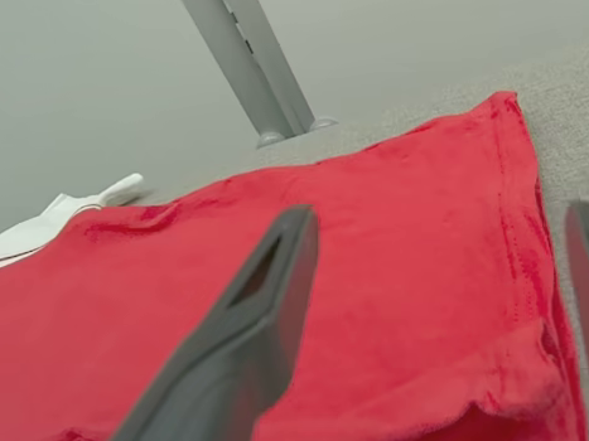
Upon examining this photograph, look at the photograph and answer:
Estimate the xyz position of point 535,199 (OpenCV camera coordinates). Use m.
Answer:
(0.097, -0.008, 0.240)

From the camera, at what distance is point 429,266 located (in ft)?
0.82

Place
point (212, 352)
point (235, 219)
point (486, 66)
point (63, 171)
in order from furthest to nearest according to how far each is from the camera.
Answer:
point (63, 171)
point (486, 66)
point (235, 219)
point (212, 352)

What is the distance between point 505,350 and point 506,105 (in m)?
0.16

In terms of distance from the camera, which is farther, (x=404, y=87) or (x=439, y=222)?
(x=404, y=87)

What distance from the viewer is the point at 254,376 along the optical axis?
83mm

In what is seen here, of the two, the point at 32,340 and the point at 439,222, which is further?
the point at 32,340

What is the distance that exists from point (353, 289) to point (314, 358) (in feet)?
0.11

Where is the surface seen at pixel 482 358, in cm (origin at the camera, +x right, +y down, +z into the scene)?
(5.8, 4.3, 18.8)

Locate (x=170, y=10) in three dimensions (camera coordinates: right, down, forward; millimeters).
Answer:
(-132, -230, 699)

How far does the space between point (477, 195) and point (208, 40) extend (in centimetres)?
51.3

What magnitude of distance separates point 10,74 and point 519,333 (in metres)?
0.73

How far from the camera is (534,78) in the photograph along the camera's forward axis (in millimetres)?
359

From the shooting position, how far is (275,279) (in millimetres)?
91

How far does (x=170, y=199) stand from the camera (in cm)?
42.3

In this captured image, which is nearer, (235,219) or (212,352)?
(212,352)

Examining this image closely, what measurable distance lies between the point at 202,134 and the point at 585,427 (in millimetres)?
662

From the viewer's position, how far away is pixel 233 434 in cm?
7.6

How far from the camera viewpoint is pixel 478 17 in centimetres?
64.5

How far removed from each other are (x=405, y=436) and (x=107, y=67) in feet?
2.17

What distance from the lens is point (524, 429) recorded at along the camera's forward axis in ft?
0.57

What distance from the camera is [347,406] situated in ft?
0.71

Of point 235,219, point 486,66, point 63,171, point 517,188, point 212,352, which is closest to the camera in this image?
point 212,352
